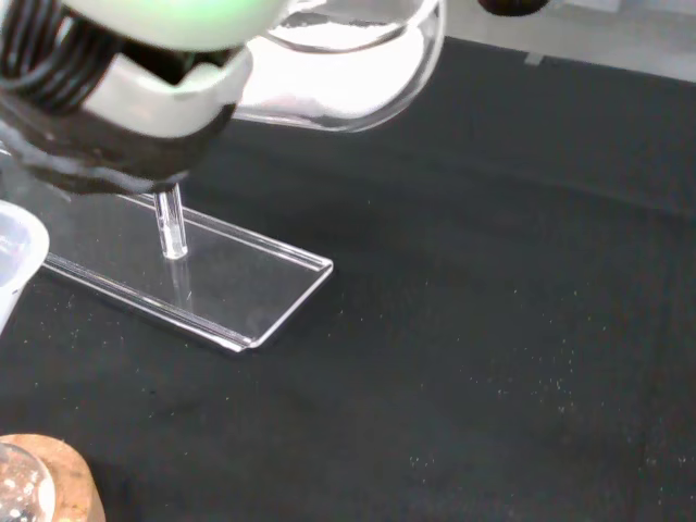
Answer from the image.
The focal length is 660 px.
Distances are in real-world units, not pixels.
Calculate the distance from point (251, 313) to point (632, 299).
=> 0.25 m
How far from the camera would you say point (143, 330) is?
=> 0.40 m
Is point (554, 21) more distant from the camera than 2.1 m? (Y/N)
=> N
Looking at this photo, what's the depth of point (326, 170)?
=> 0.56 m
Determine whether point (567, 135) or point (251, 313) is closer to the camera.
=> Point (251, 313)
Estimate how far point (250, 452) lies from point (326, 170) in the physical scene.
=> 0.29 m
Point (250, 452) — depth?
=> 0.33 m
